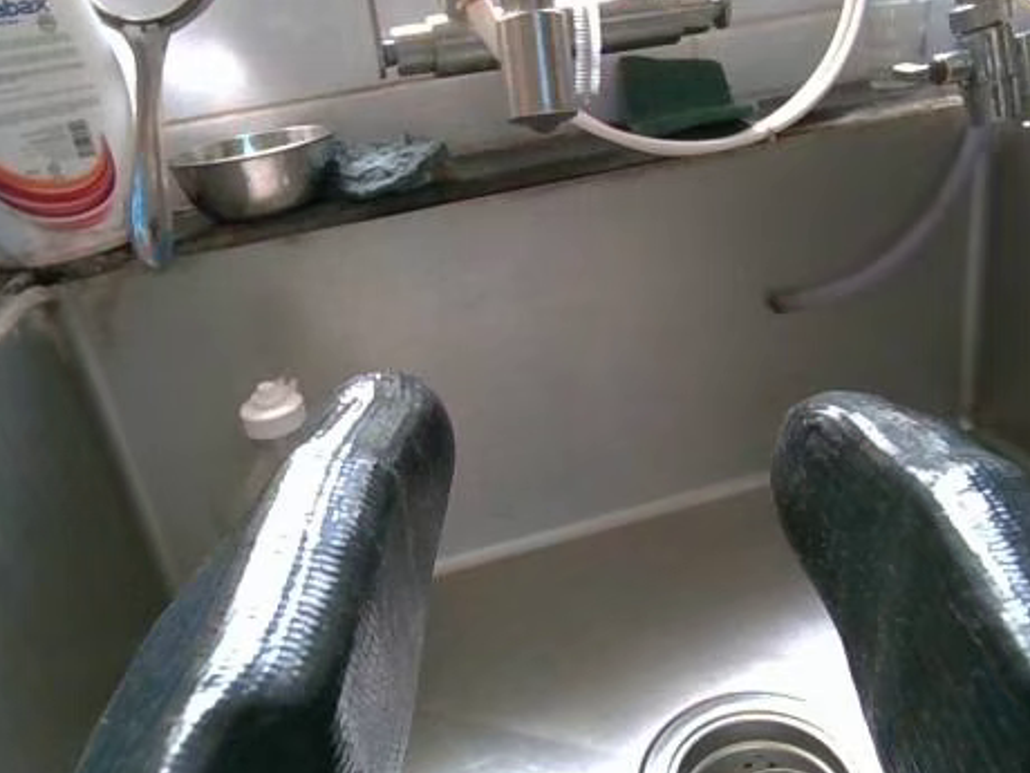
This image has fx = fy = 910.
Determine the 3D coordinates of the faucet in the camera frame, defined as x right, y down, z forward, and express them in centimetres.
(4.3, -18.8, 48.7)
